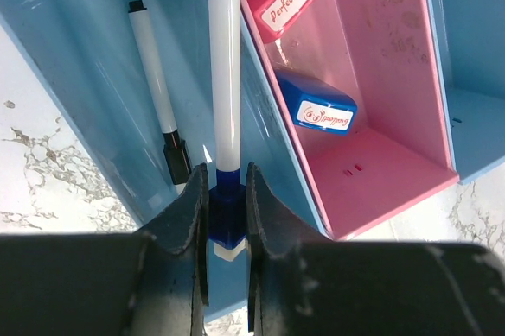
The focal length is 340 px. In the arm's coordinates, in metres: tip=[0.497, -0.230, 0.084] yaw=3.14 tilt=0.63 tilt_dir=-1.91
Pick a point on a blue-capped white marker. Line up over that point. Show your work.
Blue-capped white marker: pixel (227, 198)
Where the gripper would land: (230, 172)
Gap right in the picture ≈ -0.007 m
Gap up in the picture ≈ 0.001 m
Picture right, in the arm's axes = (cos(yaw), sin(yaw)) = (cos(3.14), sin(3.14)) = (-1.000, 0.002)
Picture up, in the arm's axes = (-sin(yaw), cos(yaw)) = (-0.002, -1.000)
Move = gap right × picture right + gap up × picture up = -0.007 × (-1.000, 0.002) + 0.001 × (-0.002, -1.000) = (0.007, -0.001) m
Goal = tip + move = (0.497, -0.230) + (0.007, -0.001) = (0.504, -0.231) m
Length of the move = √(0.007² + (-0.001)²) = 0.007 m
Lined up before moving (within 0.02 m)? 0.007 < 0.02, so yes
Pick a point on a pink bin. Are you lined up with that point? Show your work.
Pink bin: pixel (362, 38)
Where the gripper would land: (230, 172)
Gap right in the picture ≈ 0.088 m
Gap up in the picture ≈ 0.055 m
Picture right, in the arm's axes = (cos(yaw), sin(yaw)) = (cos(3.14), sin(3.14)) = (-1.000, 0.002)
Picture up, in the arm's axes = (-sin(yaw), cos(yaw)) = (-0.002, -1.000)
Move = gap right × picture right + gap up × picture up = 0.088 × (-1.000, 0.002) + 0.055 × (-0.002, -1.000) = (-0.088, -0.055) m
Goal = tip + move = (0.497, -0.230) + (-0.088, -0.055) = (0.409, -0.285) m
Length of the move = √((-0.088)² + (-0.055)²) = 0.104 m
Lined up (within 0.02 m)? 0.104 ≥ 0.02, so no
